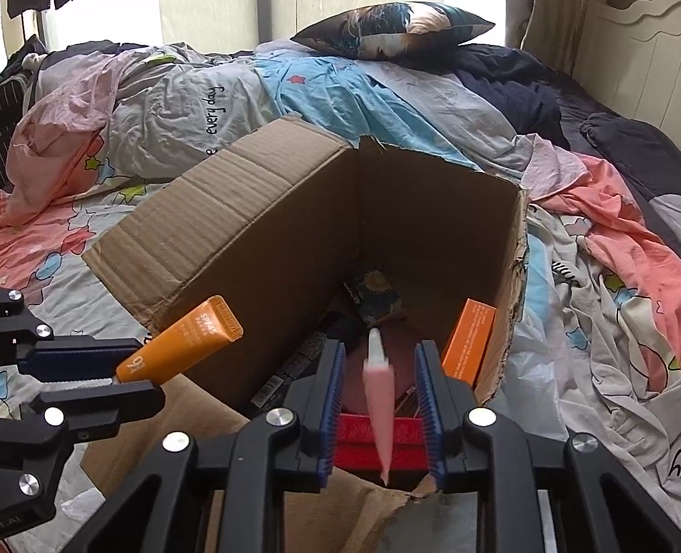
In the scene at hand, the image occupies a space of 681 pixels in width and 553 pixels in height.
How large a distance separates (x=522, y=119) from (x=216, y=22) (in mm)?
1229

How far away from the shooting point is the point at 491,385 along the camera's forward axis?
139 mm

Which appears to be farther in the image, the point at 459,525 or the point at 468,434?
the point at 459,525

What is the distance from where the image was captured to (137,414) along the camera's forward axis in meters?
0.110

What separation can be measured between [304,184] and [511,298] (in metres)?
0.172

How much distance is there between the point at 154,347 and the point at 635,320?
16.83 inches

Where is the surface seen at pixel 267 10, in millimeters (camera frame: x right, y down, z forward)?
(-320, -1026, 1037)

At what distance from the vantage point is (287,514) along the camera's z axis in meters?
0.106

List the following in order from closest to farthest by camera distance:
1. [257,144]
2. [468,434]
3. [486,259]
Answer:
[468,434]
[257,144]
[486,259]

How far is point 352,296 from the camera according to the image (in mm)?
345

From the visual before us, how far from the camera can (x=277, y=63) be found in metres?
0.634

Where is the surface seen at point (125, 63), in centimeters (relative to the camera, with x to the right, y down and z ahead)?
(-49.4, -45.5, 54.3)

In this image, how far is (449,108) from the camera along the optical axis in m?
0.543

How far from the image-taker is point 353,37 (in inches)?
25.94

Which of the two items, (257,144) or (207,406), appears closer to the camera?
(207,406)

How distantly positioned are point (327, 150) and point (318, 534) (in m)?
0.275

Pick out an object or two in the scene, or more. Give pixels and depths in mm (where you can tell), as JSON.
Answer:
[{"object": "pink tube", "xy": [381, 399]}, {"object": "bed", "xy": [659, 331], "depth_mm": 247}]

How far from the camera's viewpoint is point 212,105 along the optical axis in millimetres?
550
